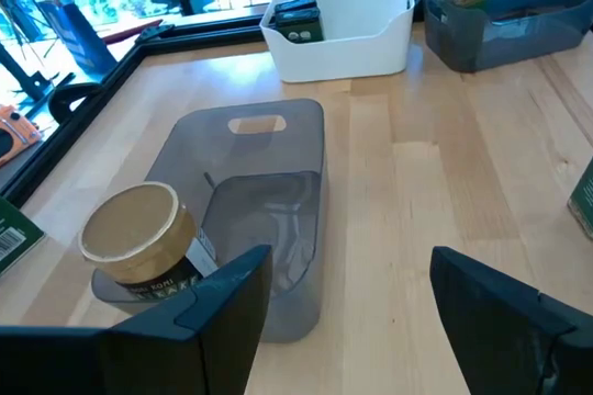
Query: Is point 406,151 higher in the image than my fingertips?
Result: yes
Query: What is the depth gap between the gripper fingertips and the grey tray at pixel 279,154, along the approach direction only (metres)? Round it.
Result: 0.26
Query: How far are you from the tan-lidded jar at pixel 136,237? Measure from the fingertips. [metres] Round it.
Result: 0.15
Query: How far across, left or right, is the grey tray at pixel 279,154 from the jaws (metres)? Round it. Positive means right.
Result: -0.05
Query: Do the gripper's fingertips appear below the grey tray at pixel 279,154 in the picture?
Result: yes
